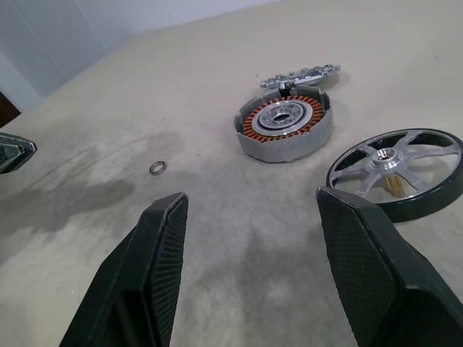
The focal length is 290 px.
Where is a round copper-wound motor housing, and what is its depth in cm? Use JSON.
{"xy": [275, 133], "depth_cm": 23.2}
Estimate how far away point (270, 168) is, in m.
0.231
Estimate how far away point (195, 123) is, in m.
0.330
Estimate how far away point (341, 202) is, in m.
0.082
